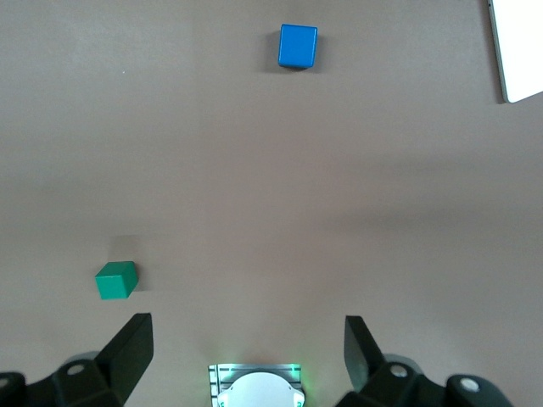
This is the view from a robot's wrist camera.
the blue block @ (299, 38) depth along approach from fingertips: 0.307 meters
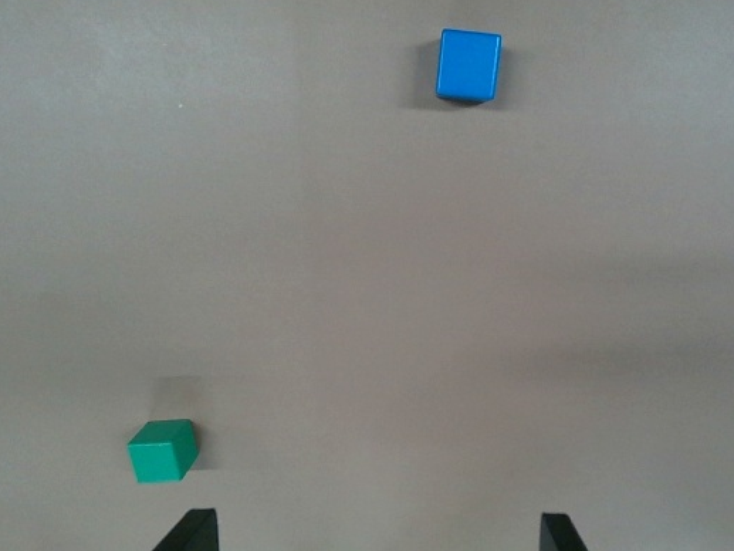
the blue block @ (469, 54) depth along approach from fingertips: 0.315 meters
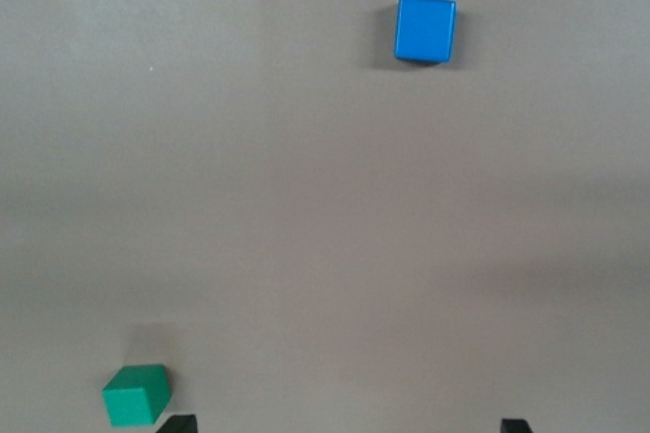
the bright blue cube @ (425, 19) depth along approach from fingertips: 0.303 meters
